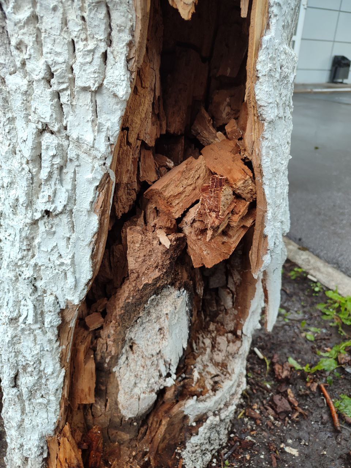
The point at (169, 145) lies at a distance from the wood splinter @ (331, 407) of about 25.6 inches.
The wood splinter @ (331, 407) sits 43.4 inches from the camera.
Of the point at (202, 360) and the point at (14, 320), the one in front from the camera's view is the point at (14, 320).
The estimated depth of the point at (18, 344) from the camera is 32.5 inches.
In camera coordinates, the point at (169, 145) has a depth of 36.3 inches.
The point at (18, 344) lies at a distance from the point at (202, 360) of about 14.6 inches.
